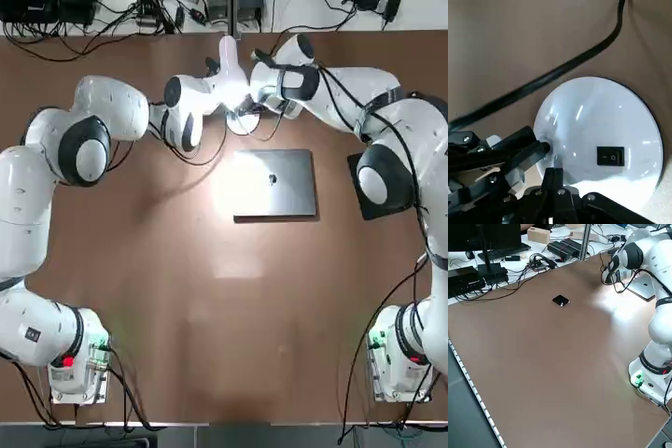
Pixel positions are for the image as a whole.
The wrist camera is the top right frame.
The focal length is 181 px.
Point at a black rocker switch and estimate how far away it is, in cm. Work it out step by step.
Location: (610, 156)
Edges: (597, 156), (624, 156)
Apparent size = 624 − 597 = 27 px
Real size ≈ 2.4 cm
Depth = focal length × real size ÷ apparent size = 181 × 2.4 ÷ 27 = 16.1 cm
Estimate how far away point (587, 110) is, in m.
0.177
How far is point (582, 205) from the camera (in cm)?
10.3
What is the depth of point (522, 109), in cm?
24.2
